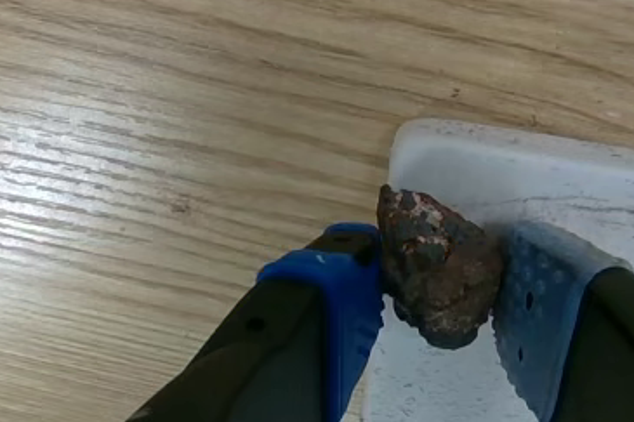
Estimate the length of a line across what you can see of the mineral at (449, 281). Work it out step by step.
True span: about 2.5 cm
Edges: (380, 242), (492, 305)
Span in the image = sqrt((492 - 380)^2 + (305 - 242)^2) = 129 px
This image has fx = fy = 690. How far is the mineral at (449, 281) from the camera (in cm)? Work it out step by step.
Distance = focal length * true span / span in the image = 690 * 2.5 / 129 = 13.4 cm
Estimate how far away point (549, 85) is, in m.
0.12
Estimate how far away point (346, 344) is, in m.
0.12
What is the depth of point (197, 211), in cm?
13.8
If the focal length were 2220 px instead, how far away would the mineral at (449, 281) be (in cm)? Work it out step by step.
Distance = focal length * true span / span in the image = 2220 * 2.5 / 129 = 43.0 cm
